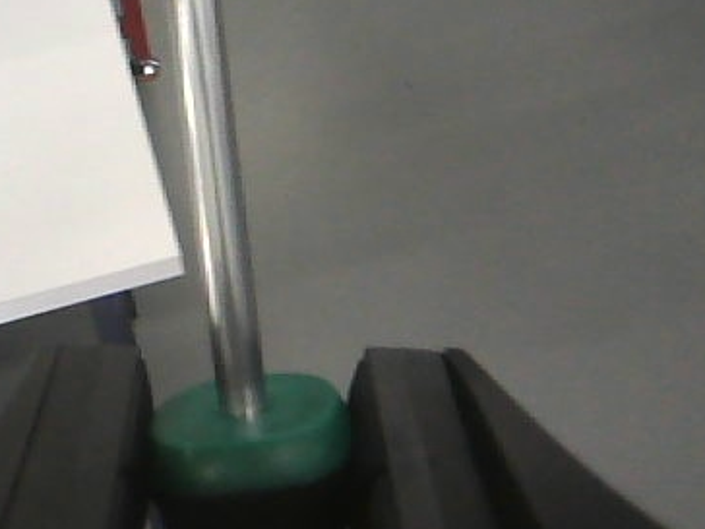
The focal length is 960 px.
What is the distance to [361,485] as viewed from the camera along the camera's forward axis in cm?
10.2

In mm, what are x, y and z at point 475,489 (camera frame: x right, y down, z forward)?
(11, 20, 92)

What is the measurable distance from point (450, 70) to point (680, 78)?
1.475 feet

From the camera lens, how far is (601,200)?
1744 mm

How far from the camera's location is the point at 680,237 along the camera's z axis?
1679 millimetres

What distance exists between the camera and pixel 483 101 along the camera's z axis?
1.949 metres

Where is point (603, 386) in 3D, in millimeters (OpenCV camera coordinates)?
(365, 175, 1488)

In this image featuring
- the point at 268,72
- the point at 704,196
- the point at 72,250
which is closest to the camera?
the point at 72,250

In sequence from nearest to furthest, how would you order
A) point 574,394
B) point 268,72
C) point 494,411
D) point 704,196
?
point 494,411
point 574,394
point 704,196
point 268,72

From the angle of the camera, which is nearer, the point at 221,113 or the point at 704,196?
the point at 221,113

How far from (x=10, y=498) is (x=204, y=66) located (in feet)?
0.164

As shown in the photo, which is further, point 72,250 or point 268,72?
point 268,72

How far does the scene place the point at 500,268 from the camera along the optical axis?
164.8 centimetres

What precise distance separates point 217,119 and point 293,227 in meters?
1.631

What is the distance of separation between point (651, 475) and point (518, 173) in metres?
0.619

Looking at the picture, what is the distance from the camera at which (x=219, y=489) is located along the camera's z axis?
10.1 centimetres

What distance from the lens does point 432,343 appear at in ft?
5.086

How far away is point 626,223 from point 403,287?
40.3 cm

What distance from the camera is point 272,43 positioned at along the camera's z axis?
2.131m

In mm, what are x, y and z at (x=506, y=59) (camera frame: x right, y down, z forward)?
(326, -437, 2046)

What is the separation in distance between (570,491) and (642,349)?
150.4 cm

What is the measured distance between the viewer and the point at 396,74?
6.659 ft

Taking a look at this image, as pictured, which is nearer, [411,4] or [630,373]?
[630,373]
